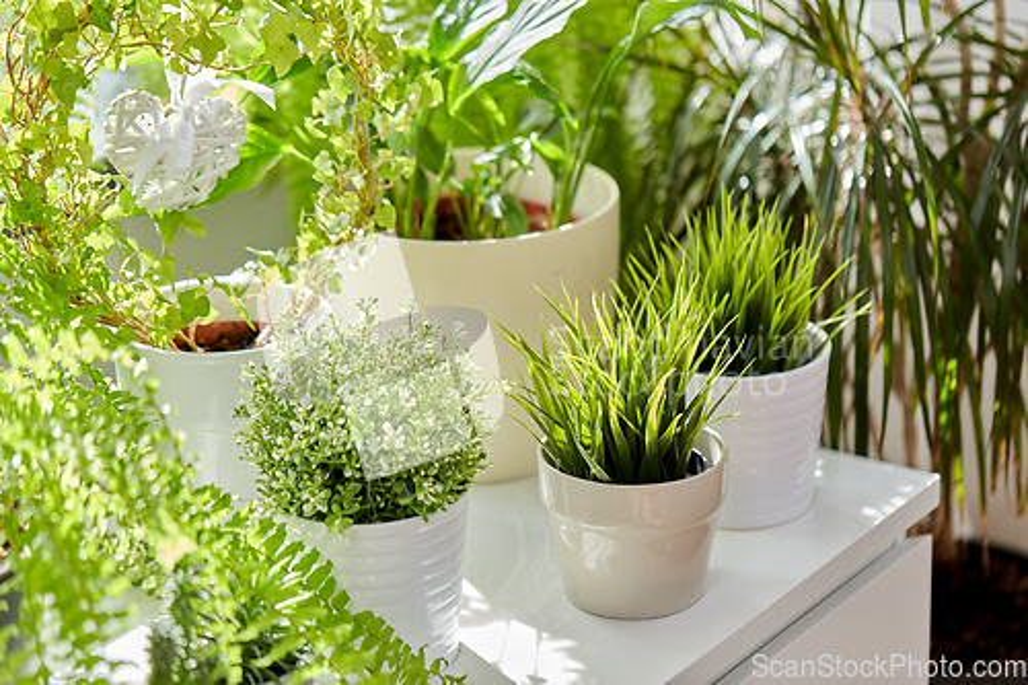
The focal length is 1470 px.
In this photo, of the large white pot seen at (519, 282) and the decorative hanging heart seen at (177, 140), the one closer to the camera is the decorative hanging heart.
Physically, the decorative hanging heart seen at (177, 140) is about 4.1 in in length.
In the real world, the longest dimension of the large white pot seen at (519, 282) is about 10.1 in.
